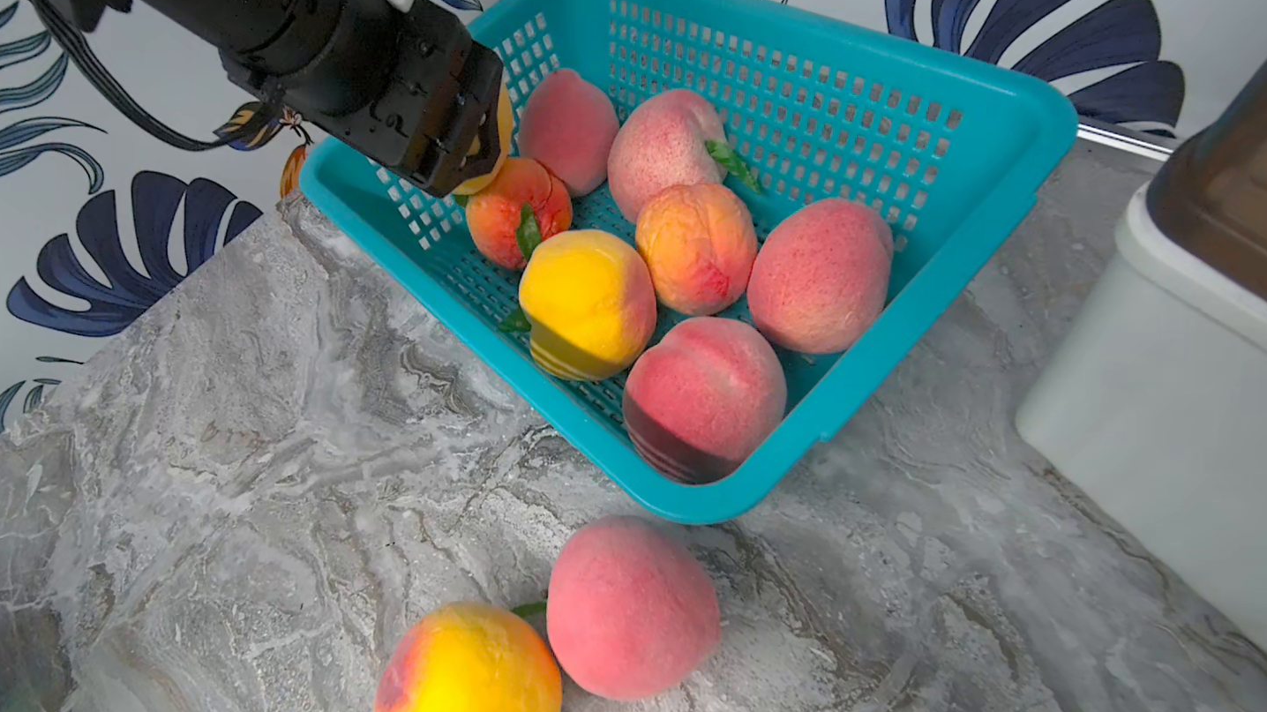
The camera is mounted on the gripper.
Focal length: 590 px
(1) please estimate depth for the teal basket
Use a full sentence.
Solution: The image puts the teal basket at a depth of 0.320 m.
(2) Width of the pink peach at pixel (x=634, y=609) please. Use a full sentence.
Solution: The pink peach at pixel (x=634, y=609) measures 0.071 m across.
